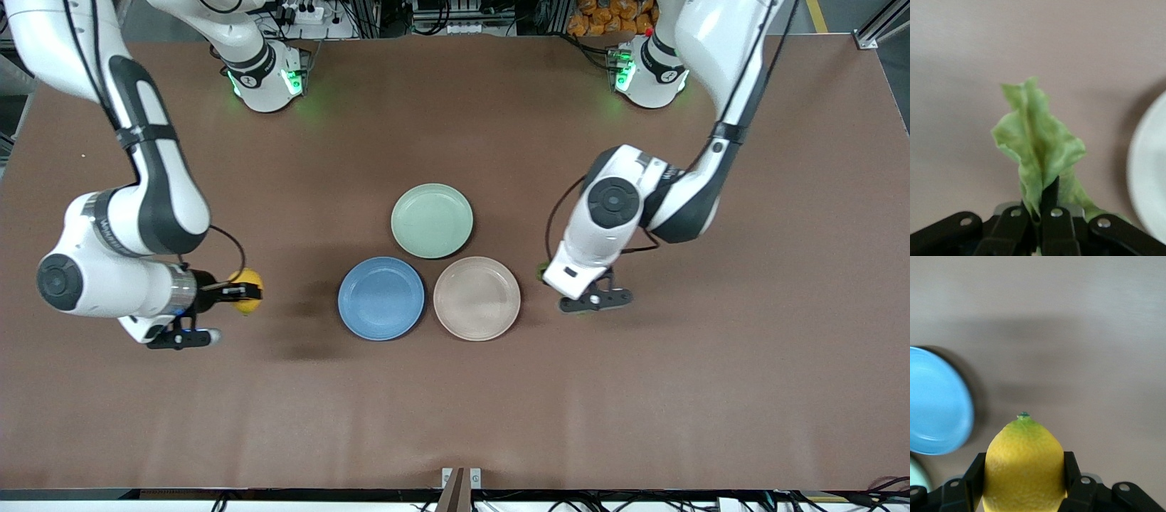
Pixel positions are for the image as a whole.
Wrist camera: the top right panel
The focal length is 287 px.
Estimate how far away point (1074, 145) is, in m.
0.135
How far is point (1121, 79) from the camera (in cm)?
28.2
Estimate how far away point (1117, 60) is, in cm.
28.0
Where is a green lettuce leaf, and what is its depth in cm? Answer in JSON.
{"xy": [1036, 147], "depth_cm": 13.6}
